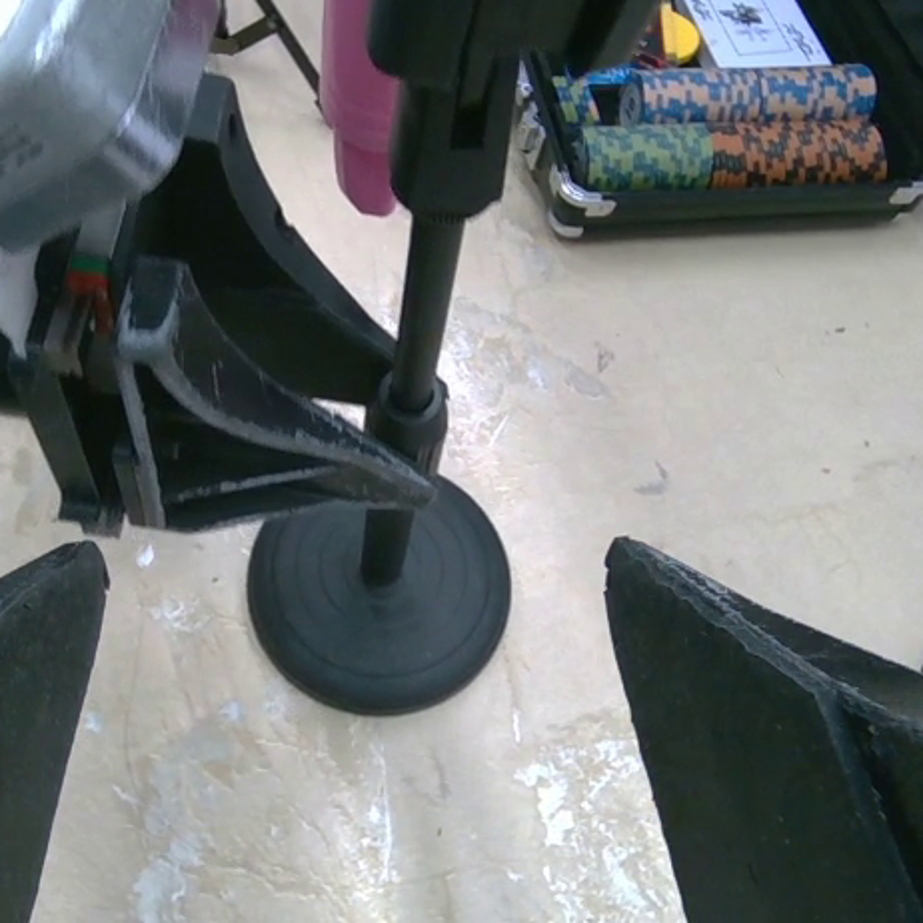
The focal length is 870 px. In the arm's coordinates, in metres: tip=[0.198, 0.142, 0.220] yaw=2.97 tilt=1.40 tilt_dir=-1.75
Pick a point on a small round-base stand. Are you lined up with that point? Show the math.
Small round-base stand: pixel (380, 602)
Spot straight below the gripper: (330, 837)
Offset right in the picture ≈ 0.019 m
Offset up in the picture ≈ 0.085 m
Picture right, in the arm's axes = (cos(yaw), sin(yaw)) = (cos(2.97), sin(2.97)) = (-0.985, 0.171)
Picture up, in the arm's axes = (-sin(yaw), cos(yaw)) = (-0.171, -0.985)
Move = offset right × picture right + offset up × picture up = 0.019 × (-0.985, 0.171) + 0.085 × (-0.171, -0.985) = (-0.033, -0.080) m
Target = tip + move = (0.198, 0.142) + (-0.033, -0.080) = (0.165, 0.062) m
Distance to move = √((-0.033)² + (-0.080)²) = 0.087 m
Lined up (within 0.02 m)? 0.087 ≥ 0.02, so no
